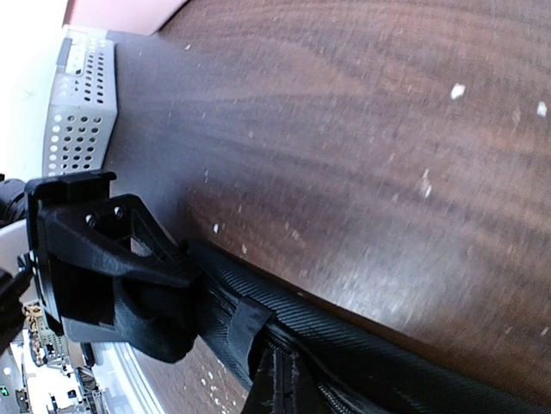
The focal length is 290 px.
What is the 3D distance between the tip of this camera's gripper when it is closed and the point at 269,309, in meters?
0.020

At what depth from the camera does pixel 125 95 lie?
266 millimetres

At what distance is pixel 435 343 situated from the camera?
6.2 cm

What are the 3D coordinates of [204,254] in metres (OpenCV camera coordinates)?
(-0.035, 0.022, 0.131)

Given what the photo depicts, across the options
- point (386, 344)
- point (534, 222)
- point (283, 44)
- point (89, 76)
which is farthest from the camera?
point (89, 76)

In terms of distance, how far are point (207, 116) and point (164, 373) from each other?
0.193m

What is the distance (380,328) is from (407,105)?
61 mm

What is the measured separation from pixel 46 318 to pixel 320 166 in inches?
7.32

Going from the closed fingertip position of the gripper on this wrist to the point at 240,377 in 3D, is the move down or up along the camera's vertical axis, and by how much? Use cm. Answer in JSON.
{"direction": "down", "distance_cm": 2.0}

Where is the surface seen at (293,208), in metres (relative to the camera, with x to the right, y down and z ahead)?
(0.004, 0.001, 0.097)

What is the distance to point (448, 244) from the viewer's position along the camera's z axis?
6.2 centimetres

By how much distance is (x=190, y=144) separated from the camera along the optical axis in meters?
0.149

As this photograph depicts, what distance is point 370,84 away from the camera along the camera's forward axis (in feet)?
0.249

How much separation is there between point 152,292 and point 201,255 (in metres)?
0.029

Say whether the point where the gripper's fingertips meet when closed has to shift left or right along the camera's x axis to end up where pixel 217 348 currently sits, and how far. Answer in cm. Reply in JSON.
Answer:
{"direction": "left", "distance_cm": 3.0}

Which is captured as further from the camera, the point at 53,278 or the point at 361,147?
the point at 53,278

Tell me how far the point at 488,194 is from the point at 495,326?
0.031 meters

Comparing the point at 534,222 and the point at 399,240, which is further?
the point at 399,240

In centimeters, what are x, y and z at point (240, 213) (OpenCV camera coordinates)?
(-1.6, 0.3, 11.7)

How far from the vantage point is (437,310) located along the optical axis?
6.2cm

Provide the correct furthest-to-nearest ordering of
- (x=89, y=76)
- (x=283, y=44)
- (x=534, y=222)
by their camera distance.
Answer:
1. (x=89, y=76)
2. (x=283, y=44)
3. (x=534, y=222)

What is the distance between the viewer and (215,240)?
131 millimetres

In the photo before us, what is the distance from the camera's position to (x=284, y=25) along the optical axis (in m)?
0.100

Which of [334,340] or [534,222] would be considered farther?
[334,340]

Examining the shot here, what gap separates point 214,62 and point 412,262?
0.129m

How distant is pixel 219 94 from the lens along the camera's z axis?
13.0 cm

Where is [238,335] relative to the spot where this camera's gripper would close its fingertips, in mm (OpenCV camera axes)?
(-17, -5, 11)
